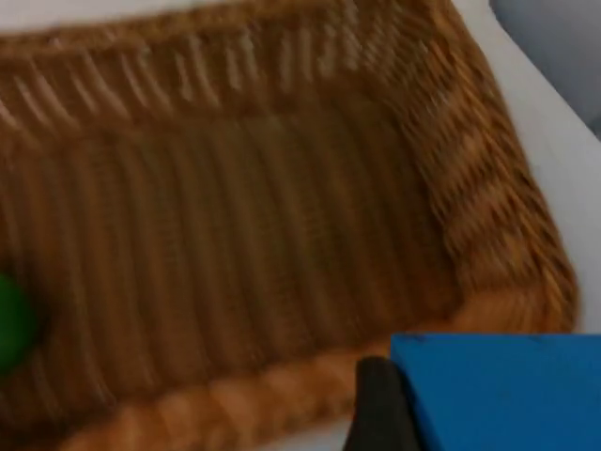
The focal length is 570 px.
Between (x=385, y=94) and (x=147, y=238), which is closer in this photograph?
(x=147, y=238)

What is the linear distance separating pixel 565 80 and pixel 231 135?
0.743 ft

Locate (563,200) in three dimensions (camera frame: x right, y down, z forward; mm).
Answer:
(154, -24, 336)

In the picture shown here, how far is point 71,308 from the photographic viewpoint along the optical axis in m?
0.282

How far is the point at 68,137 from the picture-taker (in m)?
0.300

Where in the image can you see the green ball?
[12,318]

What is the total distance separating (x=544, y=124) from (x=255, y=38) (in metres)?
0.180

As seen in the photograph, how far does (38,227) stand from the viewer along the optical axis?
0.948 feet

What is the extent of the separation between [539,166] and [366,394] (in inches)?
11.15

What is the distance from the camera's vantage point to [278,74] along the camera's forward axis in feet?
1.022

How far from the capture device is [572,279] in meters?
0.254

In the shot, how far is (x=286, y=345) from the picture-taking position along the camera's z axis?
28.8 cm

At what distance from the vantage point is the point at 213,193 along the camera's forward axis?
30.4 centimetres

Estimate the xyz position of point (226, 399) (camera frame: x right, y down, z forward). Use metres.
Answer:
(-0.031, 0.068, 0.246)

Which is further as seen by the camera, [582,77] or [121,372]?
[582,77]

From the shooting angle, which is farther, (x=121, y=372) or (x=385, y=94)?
(x=385, y=94)

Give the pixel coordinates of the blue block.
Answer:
[498, 390]

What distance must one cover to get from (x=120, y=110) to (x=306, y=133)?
9.9 centimetres

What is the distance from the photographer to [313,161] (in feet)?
1.034
